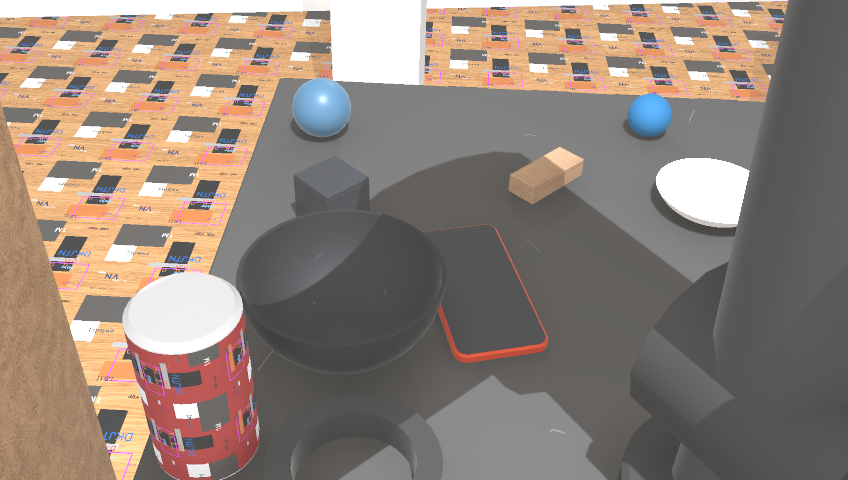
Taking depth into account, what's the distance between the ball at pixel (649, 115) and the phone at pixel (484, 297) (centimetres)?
29.9
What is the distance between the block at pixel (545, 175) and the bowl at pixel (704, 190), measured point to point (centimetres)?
14.9
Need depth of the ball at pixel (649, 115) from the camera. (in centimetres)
85.1
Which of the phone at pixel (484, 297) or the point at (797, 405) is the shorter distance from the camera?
point at (797, 405)
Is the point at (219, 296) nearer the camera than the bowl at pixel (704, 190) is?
yes
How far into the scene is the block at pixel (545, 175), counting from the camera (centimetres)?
78.6
